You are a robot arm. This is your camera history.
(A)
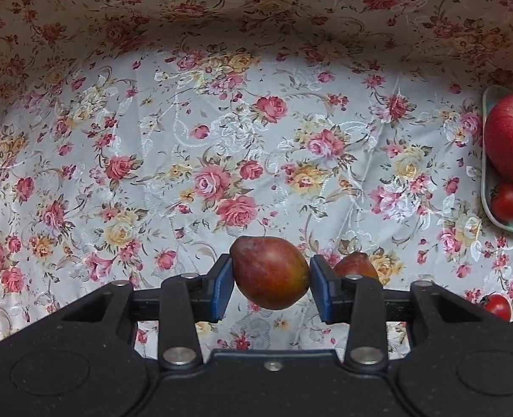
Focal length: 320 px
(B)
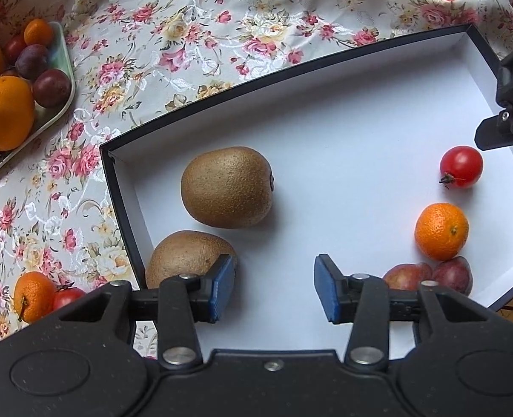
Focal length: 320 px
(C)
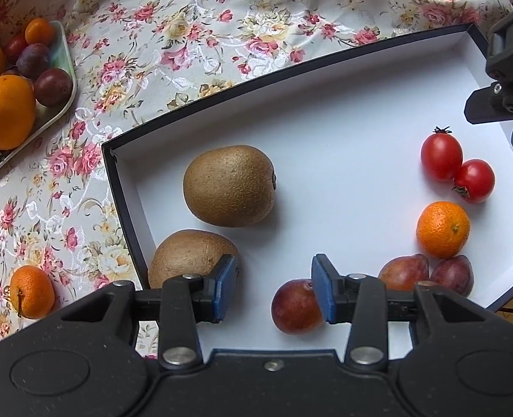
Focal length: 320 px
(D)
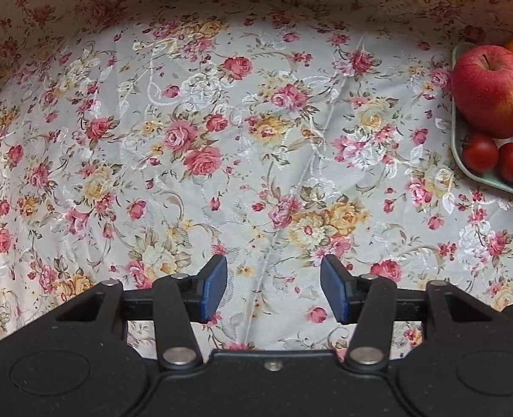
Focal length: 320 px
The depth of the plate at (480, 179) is 8.3 in.
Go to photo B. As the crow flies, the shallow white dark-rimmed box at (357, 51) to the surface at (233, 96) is 3.7 in.
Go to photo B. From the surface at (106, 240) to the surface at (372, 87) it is 9.4 in.
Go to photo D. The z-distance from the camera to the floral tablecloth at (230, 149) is 9.4 in.
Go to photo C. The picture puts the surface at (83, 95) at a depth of 9.6 in.
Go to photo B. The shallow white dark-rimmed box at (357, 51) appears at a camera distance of 7.6 in.
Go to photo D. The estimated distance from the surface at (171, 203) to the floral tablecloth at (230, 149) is 2.4 in.
